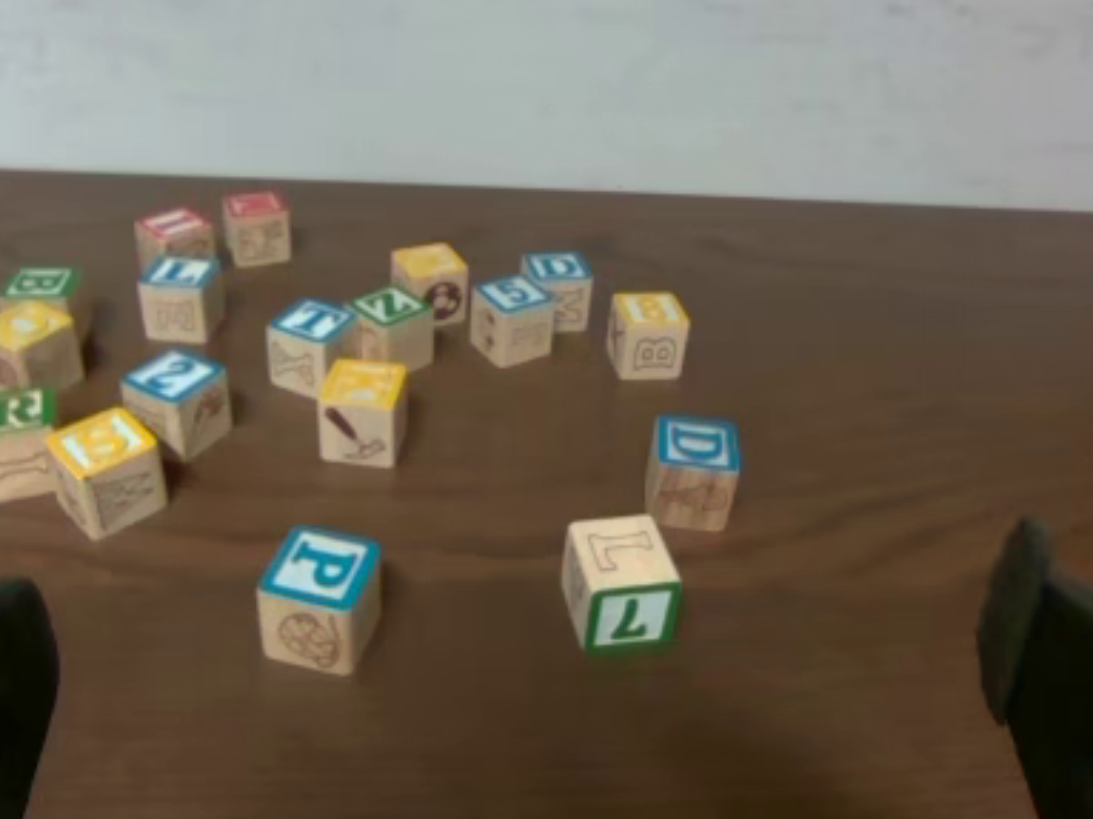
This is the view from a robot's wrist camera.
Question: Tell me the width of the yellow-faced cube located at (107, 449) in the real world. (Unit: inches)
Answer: 1.4 in

